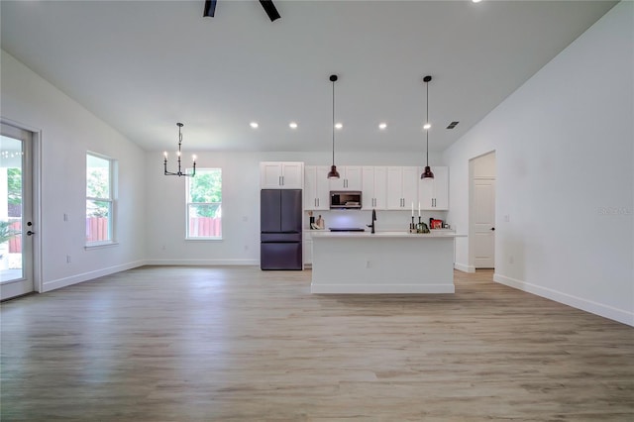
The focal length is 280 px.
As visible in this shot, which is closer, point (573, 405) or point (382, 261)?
point (573, 405)

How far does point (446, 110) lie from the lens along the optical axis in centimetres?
514

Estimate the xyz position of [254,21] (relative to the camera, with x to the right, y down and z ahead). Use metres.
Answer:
(-0.76, -2.29, 3.35)

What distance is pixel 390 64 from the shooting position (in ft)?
13.2

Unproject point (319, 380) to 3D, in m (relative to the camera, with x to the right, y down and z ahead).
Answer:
(0.02, 1.21, 1.99)

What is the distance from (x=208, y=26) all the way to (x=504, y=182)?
5201 millimetres

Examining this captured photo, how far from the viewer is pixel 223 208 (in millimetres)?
6820

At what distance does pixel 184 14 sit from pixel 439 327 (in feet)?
14.9

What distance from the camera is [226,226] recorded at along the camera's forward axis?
683 centimetres

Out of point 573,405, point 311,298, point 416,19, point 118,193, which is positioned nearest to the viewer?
point 573,405

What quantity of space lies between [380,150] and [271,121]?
278cm

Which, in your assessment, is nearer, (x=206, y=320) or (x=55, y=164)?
(x=206, y=320)

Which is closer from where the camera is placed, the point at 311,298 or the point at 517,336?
the point at 517,336

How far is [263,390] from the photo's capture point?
1.88 meters

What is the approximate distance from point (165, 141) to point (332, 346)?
589 cm

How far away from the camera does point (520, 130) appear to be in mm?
4547

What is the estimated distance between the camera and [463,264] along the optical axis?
604 cm

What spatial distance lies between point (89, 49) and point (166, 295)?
3.54 m

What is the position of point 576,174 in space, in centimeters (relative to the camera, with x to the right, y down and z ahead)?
(338, -47, 363)

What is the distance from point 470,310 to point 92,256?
646 centimetres

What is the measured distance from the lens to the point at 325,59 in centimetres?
394

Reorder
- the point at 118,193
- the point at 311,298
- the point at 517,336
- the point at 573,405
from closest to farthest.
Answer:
the point at 573,405, the point at 517,336, the point at 311,298, the point at 118,193

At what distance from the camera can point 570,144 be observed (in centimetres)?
371
